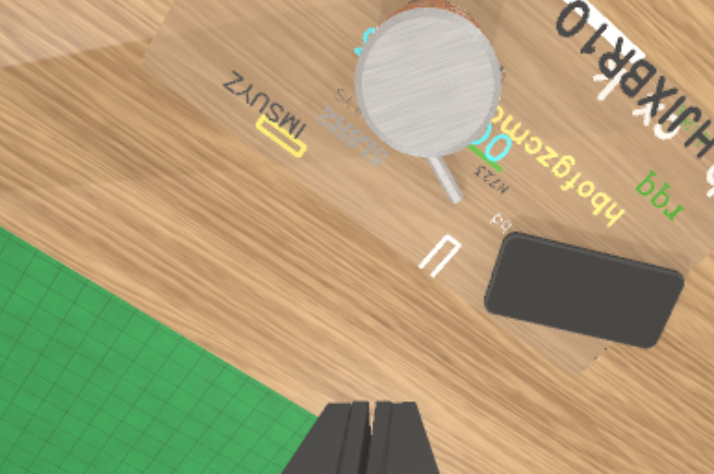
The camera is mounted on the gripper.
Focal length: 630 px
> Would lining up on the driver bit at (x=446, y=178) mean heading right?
yes
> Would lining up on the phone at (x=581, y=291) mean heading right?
yes
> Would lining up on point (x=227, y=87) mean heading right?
no
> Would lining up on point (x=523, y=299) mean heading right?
yes
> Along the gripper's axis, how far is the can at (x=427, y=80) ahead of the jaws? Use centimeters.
24.6cm
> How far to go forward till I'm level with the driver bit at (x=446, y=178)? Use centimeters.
34.6cm
